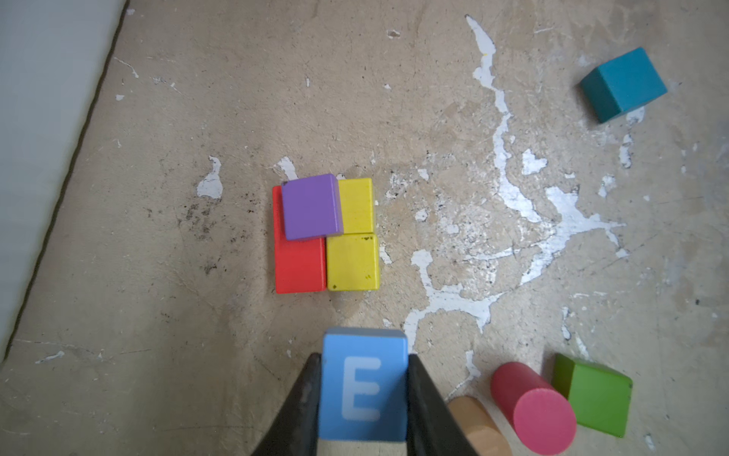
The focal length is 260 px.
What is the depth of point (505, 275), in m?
0.16
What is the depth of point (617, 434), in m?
0.13
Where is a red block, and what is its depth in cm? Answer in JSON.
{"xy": [300, 255], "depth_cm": 14.8}
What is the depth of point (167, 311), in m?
0.19
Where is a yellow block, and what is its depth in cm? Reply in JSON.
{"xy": [353, 250], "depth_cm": 14.5}
